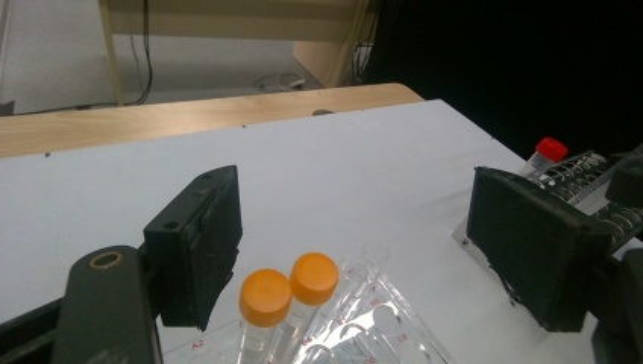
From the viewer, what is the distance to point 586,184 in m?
0.357

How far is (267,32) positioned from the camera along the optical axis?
1.586 m

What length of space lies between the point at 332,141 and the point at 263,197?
147mm

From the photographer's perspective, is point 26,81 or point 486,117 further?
point 26,81

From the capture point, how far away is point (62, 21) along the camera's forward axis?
6.608 ft

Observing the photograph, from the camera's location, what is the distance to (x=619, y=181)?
0.205 m

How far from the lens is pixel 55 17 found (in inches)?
79.80

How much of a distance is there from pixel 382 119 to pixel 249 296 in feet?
1.428

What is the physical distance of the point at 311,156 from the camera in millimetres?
404

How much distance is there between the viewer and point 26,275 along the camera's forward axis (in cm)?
22.9

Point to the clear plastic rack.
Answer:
(379, 319)

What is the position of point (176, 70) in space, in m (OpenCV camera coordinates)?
(-0.832, -0.644, 1.888)

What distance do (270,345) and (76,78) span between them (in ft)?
6.458

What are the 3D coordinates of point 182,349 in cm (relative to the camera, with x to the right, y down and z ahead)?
(-9.2, 11.1, 21.7)

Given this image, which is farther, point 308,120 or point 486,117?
point 486,117

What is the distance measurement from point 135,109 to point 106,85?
1506mm

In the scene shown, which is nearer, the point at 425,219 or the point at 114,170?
the point at 114,170

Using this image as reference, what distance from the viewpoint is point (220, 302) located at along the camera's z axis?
0.247m
